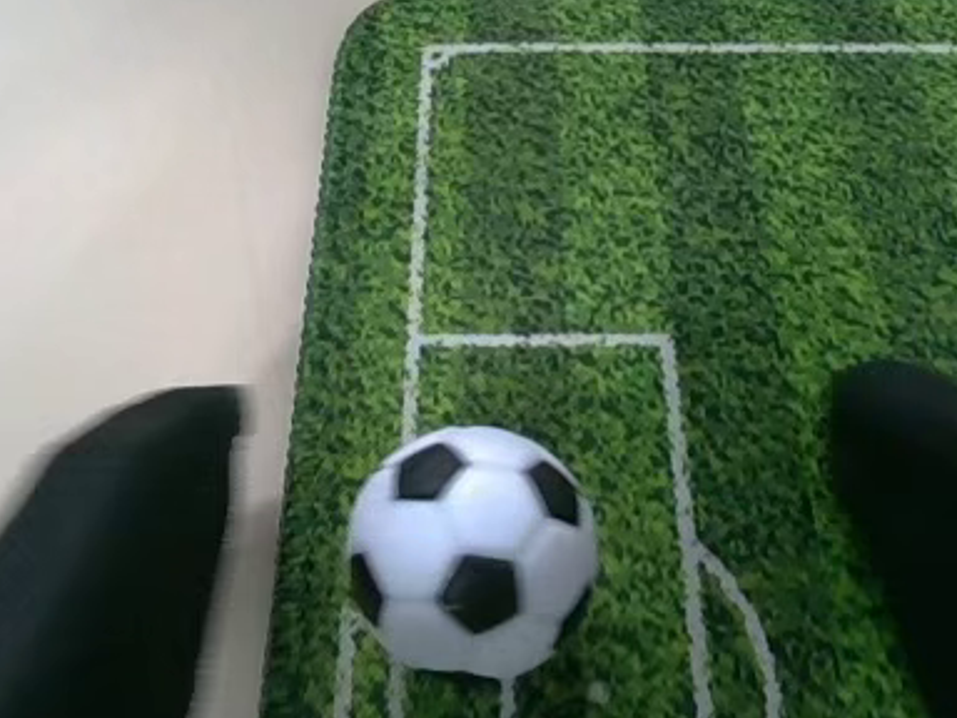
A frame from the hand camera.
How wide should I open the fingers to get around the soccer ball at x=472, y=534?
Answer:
Best guess: 2.2 cm.
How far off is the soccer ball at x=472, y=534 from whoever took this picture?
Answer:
About 8.4 cm.
